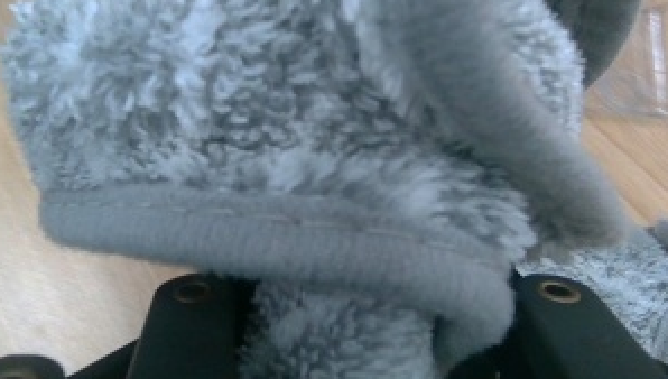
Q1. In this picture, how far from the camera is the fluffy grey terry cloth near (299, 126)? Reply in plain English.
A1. Somewhere near 7cm.

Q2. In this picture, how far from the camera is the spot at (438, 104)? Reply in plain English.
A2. Somewhere near 6cm.

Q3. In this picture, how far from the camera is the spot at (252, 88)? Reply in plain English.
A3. Somewhere near 6cm.

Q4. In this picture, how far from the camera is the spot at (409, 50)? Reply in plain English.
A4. Somewhere near 6cm.

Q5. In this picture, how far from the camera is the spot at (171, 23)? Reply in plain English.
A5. Somewhere near 7cm.

